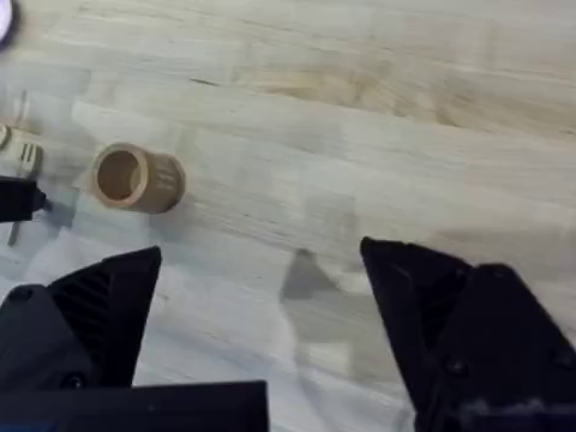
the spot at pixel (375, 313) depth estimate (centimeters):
36.9
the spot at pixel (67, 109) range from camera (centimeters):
45.5
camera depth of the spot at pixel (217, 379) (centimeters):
39.4
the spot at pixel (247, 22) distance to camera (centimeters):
41.6
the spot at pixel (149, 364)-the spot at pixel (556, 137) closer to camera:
spot at pixel (556, 137)
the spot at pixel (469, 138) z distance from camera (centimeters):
36.4
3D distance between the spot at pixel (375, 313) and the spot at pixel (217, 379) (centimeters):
15.3
